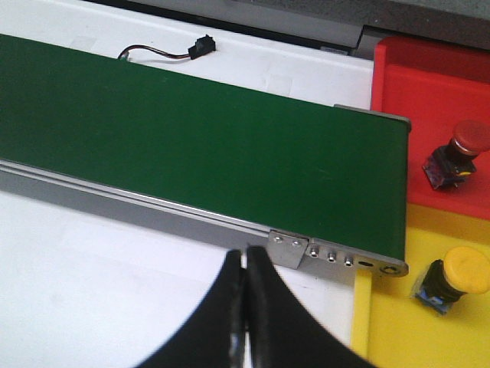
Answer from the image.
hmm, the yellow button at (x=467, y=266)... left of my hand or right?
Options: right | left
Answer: right
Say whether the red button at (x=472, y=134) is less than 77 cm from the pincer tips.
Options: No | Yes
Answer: Yes
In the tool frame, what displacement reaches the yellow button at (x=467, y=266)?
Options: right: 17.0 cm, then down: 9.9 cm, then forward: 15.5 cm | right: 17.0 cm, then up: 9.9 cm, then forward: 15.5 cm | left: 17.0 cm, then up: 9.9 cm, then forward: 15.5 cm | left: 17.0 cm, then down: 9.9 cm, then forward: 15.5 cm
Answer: right: 17.0 cm, then down: 9.9 cm, then forward: 15.5 cm
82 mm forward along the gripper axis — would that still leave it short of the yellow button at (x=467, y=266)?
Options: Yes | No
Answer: Yes
